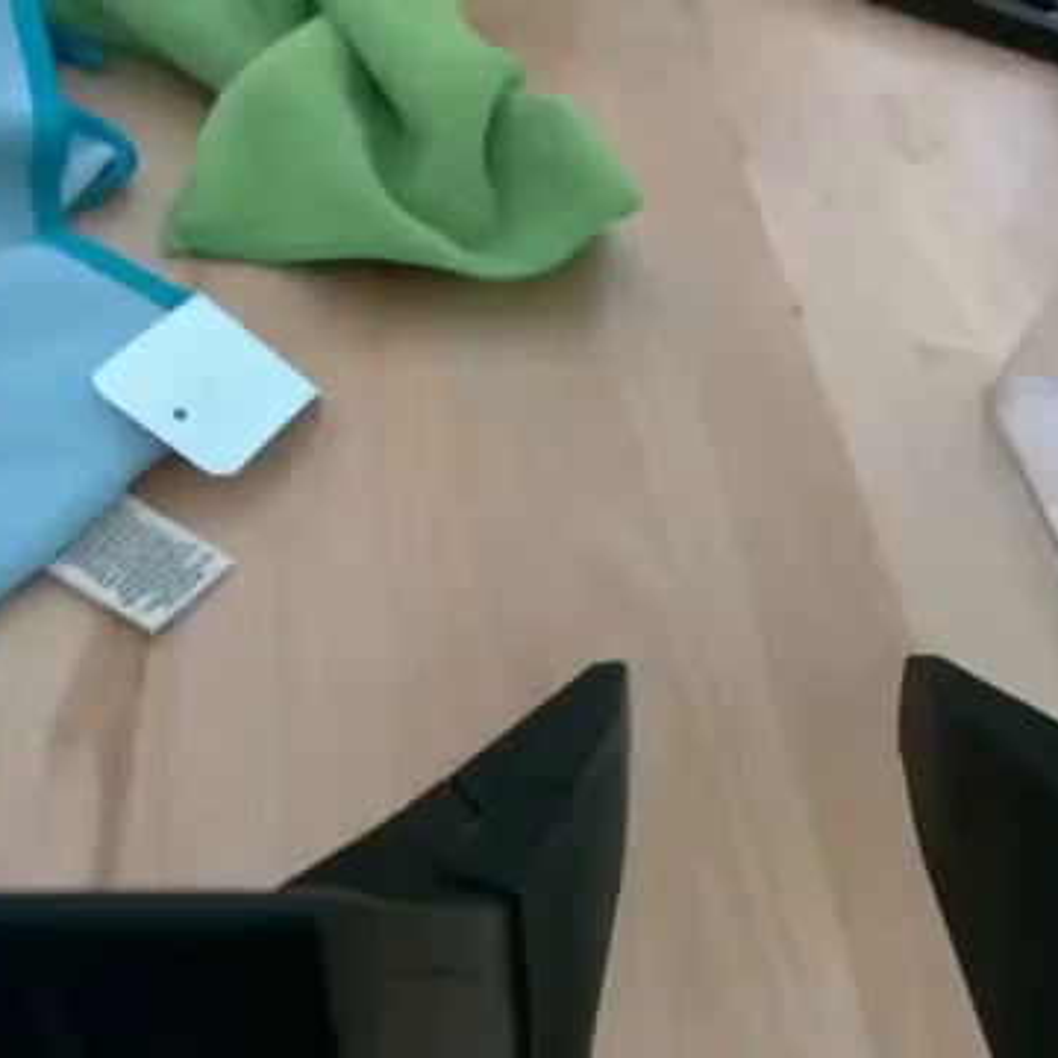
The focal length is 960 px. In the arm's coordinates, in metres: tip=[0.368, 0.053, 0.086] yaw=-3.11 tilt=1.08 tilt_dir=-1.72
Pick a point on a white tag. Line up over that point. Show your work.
White tag: at (201, 386)
Spot straight below the gripper: (562, 947)
Error right in the image ≈ -0.096 m
Error up in the image ≈ 0.107 m
Image right, in the arm's axes = (cos(yaw), sin(yaw)) = (cos(-3.11), sin(-3.11)) = (-1.000, -0.032)
Image up, in the arm's axes = (-sin(yaw), cos(yaw)) = (0.032, -1.000)
Move = error right * image right + error up * image up = -0.096 * (-1.000, -0.032) + 0.107 * (0.032, -1.000) = (0.099, -0.104) m
Goal = tip + move = (0.368, 0.053) + (0.099, -0.104) = (0.467, -0.051) m
Distance to move = sqrt(0.099^2 + (-0.104)^2) = 0.144 m
Lined up before moving (within 0.02 m)? 0.144 >= 0.02, so no
